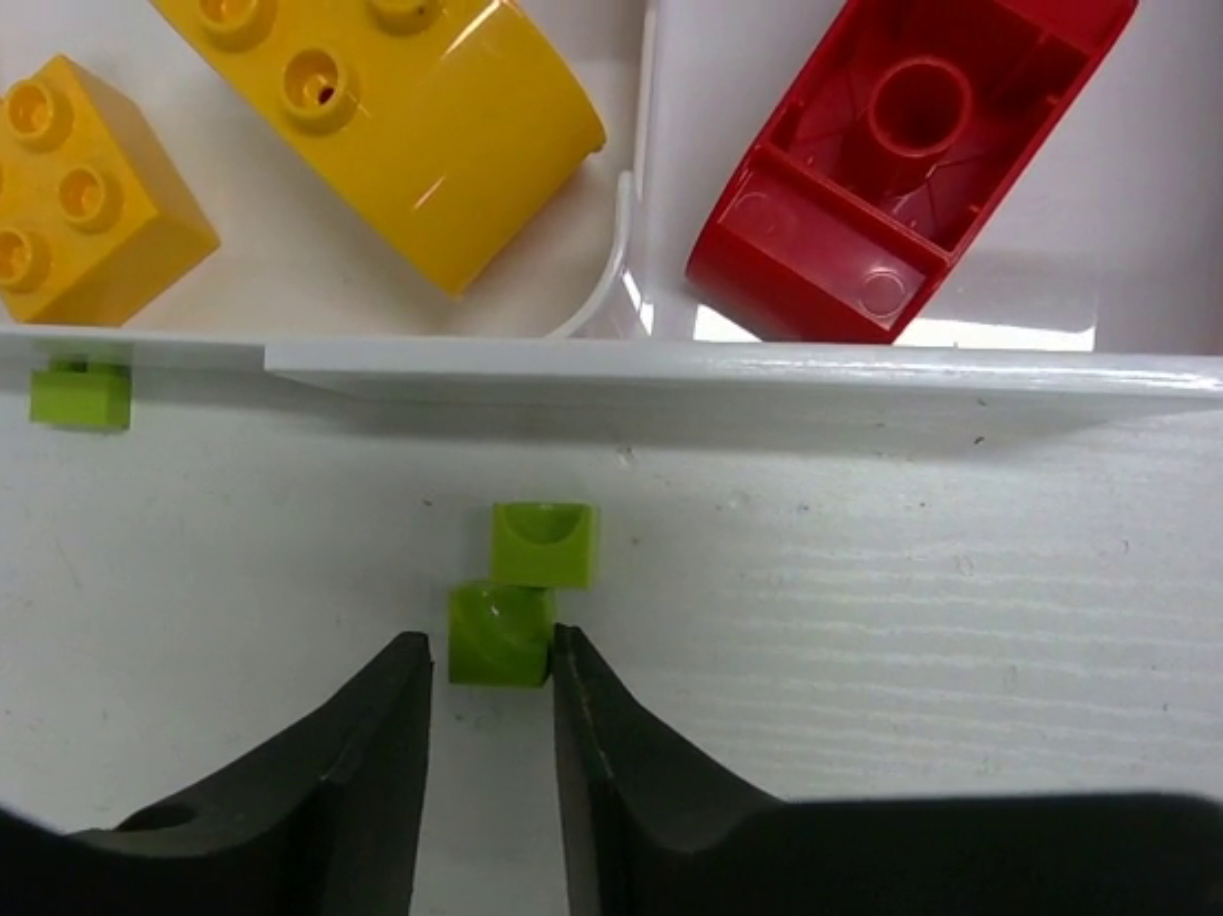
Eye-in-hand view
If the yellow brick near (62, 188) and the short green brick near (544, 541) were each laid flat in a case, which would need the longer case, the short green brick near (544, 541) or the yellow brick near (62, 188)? the yellow brick
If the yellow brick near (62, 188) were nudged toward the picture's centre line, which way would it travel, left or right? right
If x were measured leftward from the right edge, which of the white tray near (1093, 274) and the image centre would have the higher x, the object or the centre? the centre
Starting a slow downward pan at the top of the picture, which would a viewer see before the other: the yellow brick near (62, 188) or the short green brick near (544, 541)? the yellow brick
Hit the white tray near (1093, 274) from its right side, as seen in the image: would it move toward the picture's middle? yes
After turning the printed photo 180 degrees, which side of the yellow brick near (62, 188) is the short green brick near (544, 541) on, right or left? left
